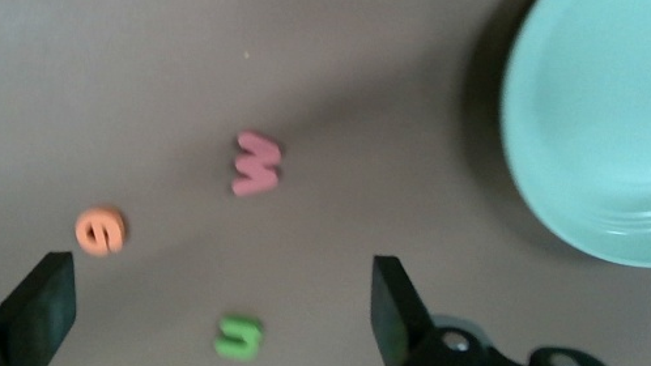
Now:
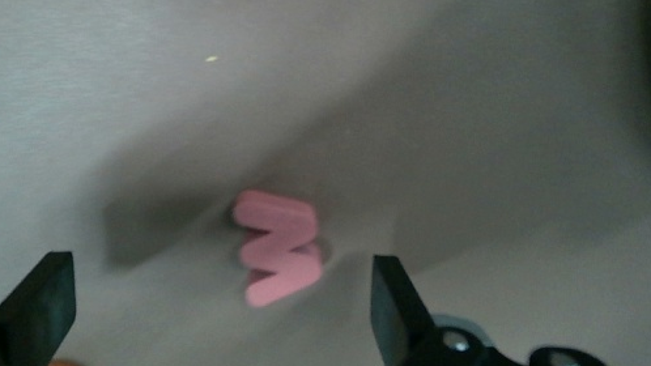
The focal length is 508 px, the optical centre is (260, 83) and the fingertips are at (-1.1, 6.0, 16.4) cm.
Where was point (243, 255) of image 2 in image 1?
[236, 165]
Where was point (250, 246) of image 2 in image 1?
[241, 160]
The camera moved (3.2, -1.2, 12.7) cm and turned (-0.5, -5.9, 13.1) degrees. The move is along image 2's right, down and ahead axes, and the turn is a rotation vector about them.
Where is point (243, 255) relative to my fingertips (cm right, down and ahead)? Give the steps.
Match in image 1: (236, 165)
Lens distortion: small
With the camera's turn undone = (236, 165) rotated by (0.5, 5.9, -13.1) degrees = (307, 158)
Disparity in y = 158 - 255 = -97 px
Pixels from centre = 158 - 83 = 75 px
Depth = (focal length × move down - pixels from centre × move ahead) / disparity = (508 × (-1.2) - 75 × 12.7) / (-97) = (-609.6 - 952.5) / (-97) = -1562.1 / (-97) = 16.1 cm
Right of the camera = (x - centre x) × depth / focal length = (243 - 260) × 16.1 / 508 = -0.5 cm
Down from the camera = (y - centre y) × depth / focal length = (255 - 83) × 16.1 / 508 = 5.5 cm
From the fingertips = (right, down, depth) - fingertips = (-0.5, 5.5, 16.1) - (-1.1, 6.0, 16.4) = (0.6, -0.5, -0.3) cm
Between the fingers? yes
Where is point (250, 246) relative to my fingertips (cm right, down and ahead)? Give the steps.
Match in image 1: (241, 160)
Lens distortion: small
With the camera's turn undone = (241, 160) rotated by (0.5, 5.9, -13.1) degrees = (310, 152)
Disparity in y = 152 - 246 = -94 px
Pixels from centre = 152 - 83 = 69 px
Depth = (focal length × move down - pixels from centre × move ahead) / disparity = (508 × (-1.2) - 69 × 12.7) / (-94) = (-609.6 - 876.3) / (-94) = -1485.9 / (-94) = 15.8 cm
Right of the camera = (x - centre x) × depth / focal length = (250 - 260) × 15.8 / 508 = -0.3 cm
Down from the camera = (y - centre y) × depth / focal length = (246 - 83) × 15.8 / 508 = 5.1 cm
From the fingertips = (right, down, depth) - fingertips = (-0.3, 5.1, 15.8) - (-1.1, 6.0, 16.4) = (0.8, -0.9, -0.6) cm
Between the fingers? yes
